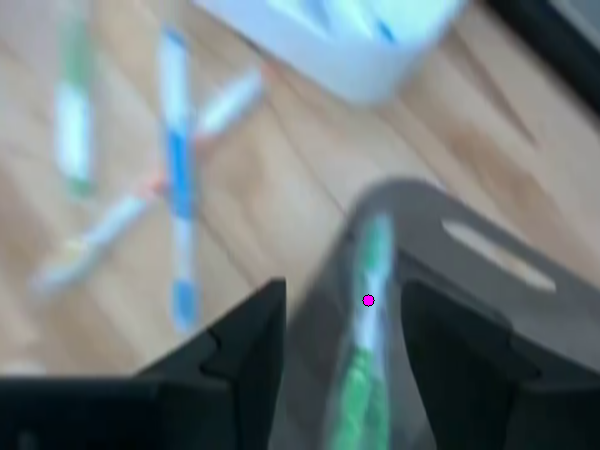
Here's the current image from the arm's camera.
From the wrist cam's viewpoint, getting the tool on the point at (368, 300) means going down.
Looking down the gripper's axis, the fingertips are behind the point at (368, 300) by 11 cm.
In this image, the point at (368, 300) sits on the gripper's right.
